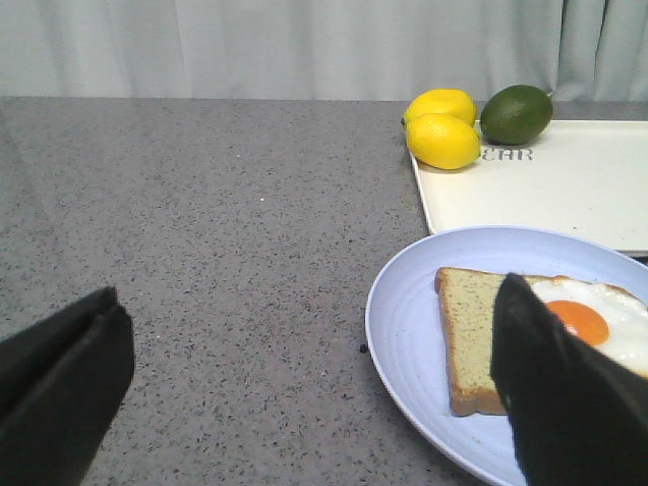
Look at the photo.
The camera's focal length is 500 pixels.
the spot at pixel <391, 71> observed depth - 69.4 cm
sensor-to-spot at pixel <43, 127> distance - 64.3 cm
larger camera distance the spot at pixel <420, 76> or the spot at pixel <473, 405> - the spot at pixel <420, 76>
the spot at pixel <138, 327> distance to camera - 36.1 cm
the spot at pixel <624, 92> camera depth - 70.1 cm
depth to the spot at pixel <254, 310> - 37.3 cm
